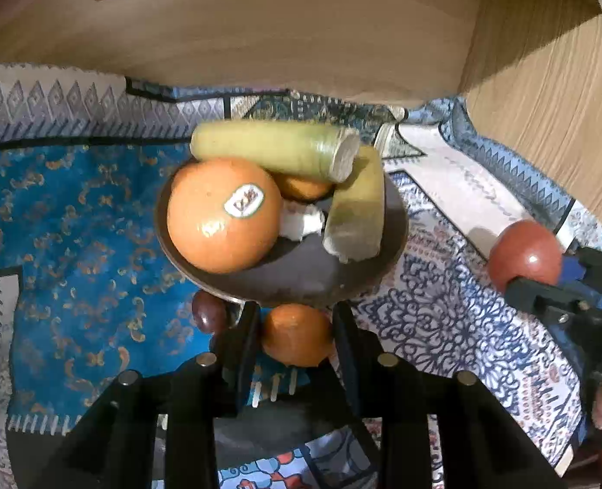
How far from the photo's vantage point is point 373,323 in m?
0.15

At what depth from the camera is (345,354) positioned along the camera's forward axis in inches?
3.52

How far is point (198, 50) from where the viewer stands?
8.10 inches

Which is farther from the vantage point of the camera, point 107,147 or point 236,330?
point 107,147

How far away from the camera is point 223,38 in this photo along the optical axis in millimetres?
207

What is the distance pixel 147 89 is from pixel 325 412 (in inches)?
11.31

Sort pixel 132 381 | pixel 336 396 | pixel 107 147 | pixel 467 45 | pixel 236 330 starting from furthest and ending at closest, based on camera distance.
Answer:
pixel 467 45
pixel 107 147
pixel 336 396
pixel 236 330
pixel 132 381

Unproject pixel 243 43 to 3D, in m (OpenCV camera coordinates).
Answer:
(-0.060, -0.213, 0.218)

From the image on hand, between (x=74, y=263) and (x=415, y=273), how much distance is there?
10.00 inches

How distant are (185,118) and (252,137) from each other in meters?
0.14

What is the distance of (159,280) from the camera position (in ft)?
0.52

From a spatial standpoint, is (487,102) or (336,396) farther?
(487,102)

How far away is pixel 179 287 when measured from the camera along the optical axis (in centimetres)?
15.7

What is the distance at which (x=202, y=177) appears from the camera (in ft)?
0.42

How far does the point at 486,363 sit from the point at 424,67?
15.30 inches

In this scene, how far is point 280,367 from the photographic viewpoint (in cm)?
13.2

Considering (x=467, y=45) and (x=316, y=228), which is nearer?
(x=316, y=228)

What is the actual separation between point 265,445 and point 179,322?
0.282 ft

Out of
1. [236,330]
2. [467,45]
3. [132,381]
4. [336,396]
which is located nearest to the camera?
[132,381]

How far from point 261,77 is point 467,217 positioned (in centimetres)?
27.0

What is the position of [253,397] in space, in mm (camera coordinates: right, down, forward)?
(-24, 78, 118)

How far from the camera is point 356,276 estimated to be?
160mm

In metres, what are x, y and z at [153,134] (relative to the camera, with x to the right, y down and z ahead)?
(-0.141, -0.105, 0.211)
